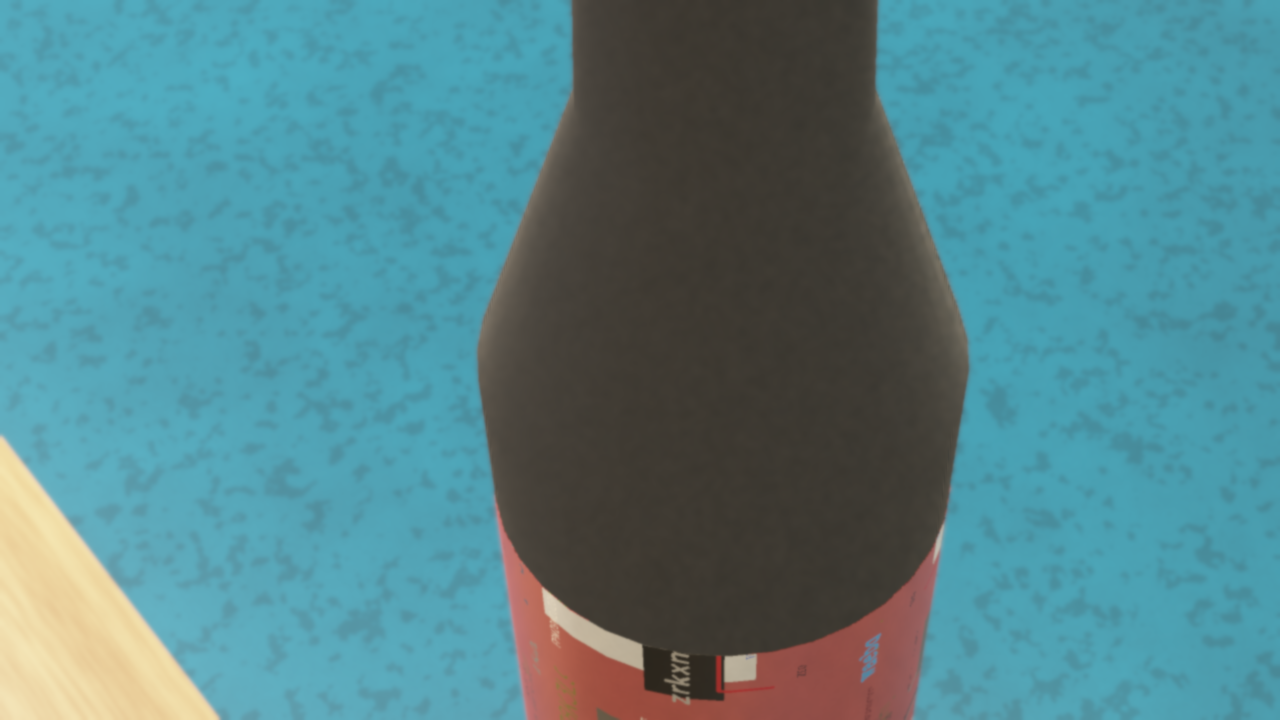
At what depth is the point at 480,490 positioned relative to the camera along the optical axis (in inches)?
14.85

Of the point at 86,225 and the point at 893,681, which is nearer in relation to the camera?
the point at 893,681

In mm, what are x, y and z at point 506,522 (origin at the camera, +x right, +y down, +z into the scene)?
(-17, 21, 223)

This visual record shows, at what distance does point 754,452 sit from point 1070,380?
21.9 centimetres

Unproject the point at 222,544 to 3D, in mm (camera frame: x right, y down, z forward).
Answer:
(-87, 39, 370)

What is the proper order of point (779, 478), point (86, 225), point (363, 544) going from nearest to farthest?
point (779, 478)
point (363, 544)
point (86, 225)

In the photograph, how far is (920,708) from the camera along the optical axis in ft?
1.11

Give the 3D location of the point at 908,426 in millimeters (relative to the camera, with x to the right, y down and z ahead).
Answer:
(30, 7, 199)

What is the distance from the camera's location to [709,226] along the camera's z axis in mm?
178

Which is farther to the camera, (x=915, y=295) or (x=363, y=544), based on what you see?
(x=363, y=544)

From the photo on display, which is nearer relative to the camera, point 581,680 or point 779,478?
point 779,478

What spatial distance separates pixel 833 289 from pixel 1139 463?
21.3cm

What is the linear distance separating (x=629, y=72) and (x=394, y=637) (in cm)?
20.7

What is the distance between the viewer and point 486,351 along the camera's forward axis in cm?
21.1

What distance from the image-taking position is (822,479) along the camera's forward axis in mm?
194

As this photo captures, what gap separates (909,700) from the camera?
25.1 cm

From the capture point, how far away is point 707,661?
0.703 ft

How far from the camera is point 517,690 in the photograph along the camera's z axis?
13.54 inches

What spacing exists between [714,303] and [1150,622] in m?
0.20

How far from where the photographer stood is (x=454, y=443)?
1.267 ft

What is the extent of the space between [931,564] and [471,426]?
0.18m

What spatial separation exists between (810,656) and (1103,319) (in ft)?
0.70

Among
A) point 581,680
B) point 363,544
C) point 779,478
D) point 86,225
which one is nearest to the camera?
point 779,478
